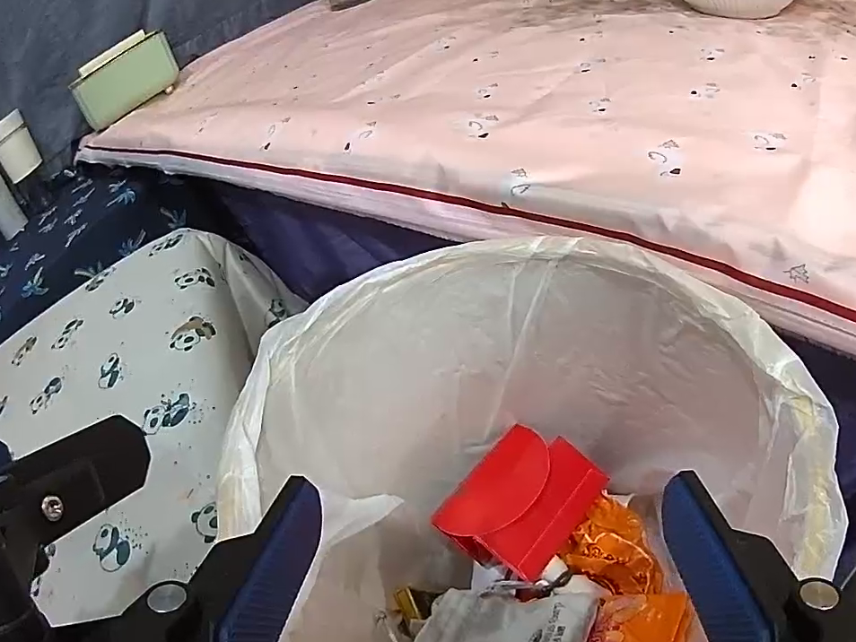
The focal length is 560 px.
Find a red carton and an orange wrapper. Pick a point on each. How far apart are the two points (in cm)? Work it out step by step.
Red carton: at (520, 502), depth ≈ 32.5 cm
Orange wrapper: at (610, 551), depth ≈ 32.0 cm
Offset in the image plane ≈ 6.4 cm
Depth offset = 32.5 - 32.0 = 0.5 cm
Straight-line distance = sqrt(offset in the image plane^2 + depth offset^2) = sqrt(6.4^2 + 0.5^2) = 6.4 cm
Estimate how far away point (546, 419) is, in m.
0.36
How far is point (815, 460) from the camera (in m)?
0.17
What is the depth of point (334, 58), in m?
0.60
